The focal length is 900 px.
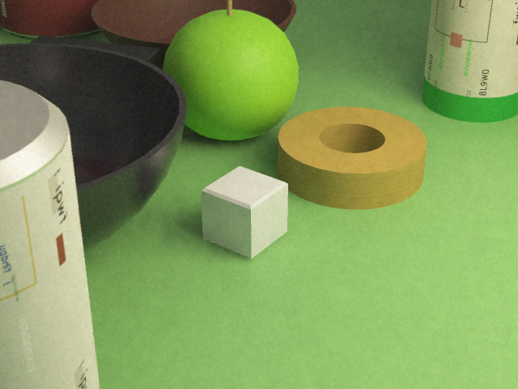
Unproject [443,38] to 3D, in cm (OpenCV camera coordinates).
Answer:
(9.9, -8.4, 48.3)

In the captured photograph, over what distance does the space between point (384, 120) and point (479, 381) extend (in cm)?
17.3

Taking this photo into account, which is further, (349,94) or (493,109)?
(349,94)

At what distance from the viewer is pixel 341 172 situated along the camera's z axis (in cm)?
40.6

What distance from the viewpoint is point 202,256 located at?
38.2 centimetres

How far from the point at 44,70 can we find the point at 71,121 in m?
0.029

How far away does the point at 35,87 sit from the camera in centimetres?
44.4

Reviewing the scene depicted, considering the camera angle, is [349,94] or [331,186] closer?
[331,186]

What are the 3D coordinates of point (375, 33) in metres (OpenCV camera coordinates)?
(0.080, -0.110, 0.615)

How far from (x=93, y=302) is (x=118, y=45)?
6.54 inches

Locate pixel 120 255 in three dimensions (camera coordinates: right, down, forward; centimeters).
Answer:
(-5.9, 2.6, 38.2)

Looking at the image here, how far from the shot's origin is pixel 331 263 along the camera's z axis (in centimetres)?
37.7

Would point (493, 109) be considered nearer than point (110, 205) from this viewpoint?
No

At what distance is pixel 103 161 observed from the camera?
42.8 cm

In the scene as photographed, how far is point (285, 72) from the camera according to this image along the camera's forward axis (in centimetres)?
44.7

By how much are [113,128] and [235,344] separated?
0.146m

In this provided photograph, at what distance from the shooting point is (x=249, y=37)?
43.9 centimetres

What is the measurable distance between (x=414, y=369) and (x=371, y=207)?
0.111m

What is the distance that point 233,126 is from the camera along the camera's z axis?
0.447 m

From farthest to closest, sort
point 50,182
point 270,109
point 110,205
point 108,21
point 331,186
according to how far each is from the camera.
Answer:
1. point 108,21
2. point 270,109
3. point 331,186
4. point 110,205
5. point 50,182

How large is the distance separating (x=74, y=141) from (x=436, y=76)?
7.90 inches

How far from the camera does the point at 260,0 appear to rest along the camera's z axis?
1.962 feet

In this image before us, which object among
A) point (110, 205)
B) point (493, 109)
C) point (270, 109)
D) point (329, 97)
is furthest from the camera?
point (329, 97)
